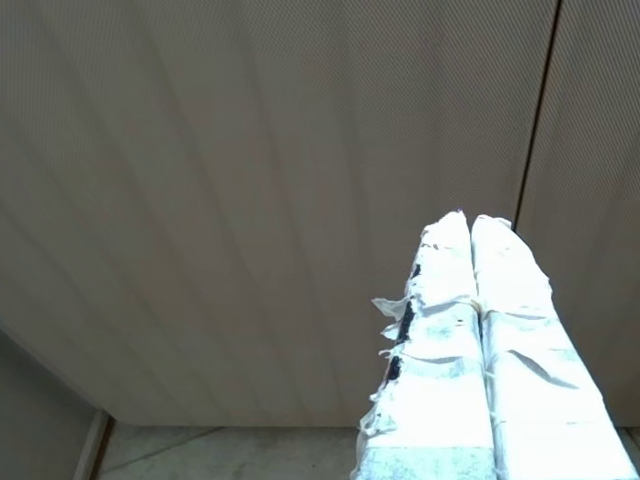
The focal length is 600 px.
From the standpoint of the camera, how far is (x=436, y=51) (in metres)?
0.29

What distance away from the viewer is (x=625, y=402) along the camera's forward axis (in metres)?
0.61

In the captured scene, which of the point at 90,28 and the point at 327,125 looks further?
the point at 327,125

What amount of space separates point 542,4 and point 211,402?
55.3cm

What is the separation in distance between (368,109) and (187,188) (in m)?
0.13

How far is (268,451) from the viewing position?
30.54 inches

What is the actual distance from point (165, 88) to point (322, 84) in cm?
8.1

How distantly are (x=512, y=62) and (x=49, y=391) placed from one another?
0.64 m

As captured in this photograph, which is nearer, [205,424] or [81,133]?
[81,133]

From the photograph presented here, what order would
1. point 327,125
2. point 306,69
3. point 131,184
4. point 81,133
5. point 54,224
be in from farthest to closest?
point 54,224
point 131,184
point 81,133
point 327,125
point 306,69

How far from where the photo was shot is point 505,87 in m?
0.30

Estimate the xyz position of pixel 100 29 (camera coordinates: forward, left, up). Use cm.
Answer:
(30.6, 10.0, 9.7)

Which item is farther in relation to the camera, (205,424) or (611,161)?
(205,424)

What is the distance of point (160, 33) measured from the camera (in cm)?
30.2

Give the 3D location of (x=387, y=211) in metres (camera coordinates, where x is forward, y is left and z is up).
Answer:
(0.385, -0.044, 0.018)

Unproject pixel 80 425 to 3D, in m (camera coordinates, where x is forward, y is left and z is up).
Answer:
(0.779, 0.289, -0.229)

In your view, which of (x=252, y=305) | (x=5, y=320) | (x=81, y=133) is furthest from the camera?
(x=5, y=320)

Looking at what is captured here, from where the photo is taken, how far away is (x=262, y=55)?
304 mm

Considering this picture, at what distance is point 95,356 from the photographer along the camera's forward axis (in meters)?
0.61

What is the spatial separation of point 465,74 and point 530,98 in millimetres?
37

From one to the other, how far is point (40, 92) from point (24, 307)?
0.847ft

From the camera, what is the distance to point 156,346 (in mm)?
576

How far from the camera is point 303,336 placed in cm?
53.4
